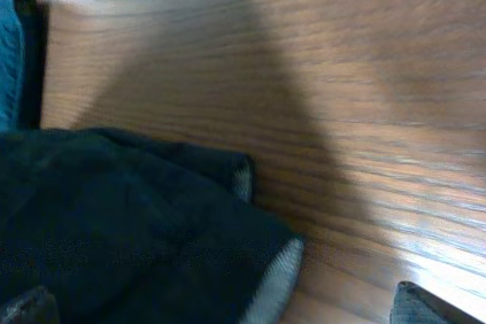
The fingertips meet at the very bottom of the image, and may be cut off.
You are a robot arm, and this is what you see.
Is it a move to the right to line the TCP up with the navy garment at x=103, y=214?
no

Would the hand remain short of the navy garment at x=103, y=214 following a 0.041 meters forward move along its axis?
yes

